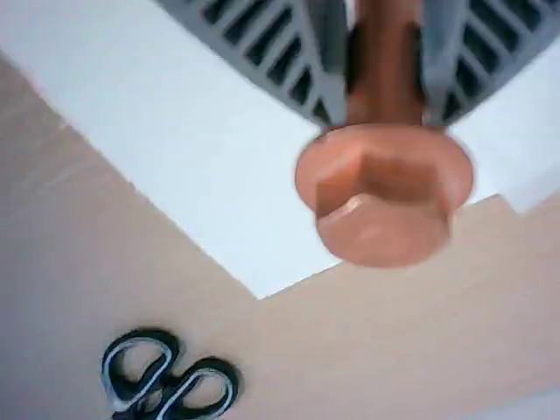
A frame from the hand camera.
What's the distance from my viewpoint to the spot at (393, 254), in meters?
0.076 meters
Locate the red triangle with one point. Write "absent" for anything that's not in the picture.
absent
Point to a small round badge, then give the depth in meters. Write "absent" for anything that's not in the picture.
absent
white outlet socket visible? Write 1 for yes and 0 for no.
0
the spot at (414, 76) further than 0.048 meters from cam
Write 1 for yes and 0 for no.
1
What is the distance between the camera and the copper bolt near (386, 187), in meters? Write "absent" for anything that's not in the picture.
0.069 meters
